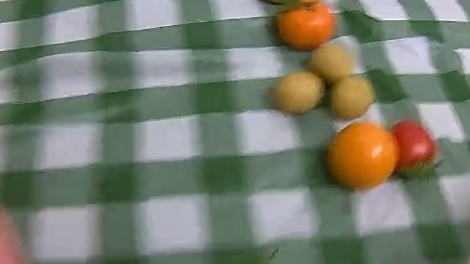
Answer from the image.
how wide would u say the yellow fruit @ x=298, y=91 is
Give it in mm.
I'd put it at 33 millimetres.

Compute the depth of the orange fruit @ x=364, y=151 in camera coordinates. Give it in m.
Somewhere near 0.27 metres.

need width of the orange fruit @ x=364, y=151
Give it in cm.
It's about 4 centimetres across.

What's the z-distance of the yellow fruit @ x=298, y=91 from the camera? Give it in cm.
About 30 centimetres from the camera.

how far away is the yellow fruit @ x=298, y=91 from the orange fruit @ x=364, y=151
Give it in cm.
Best guess: 6 centimetres.

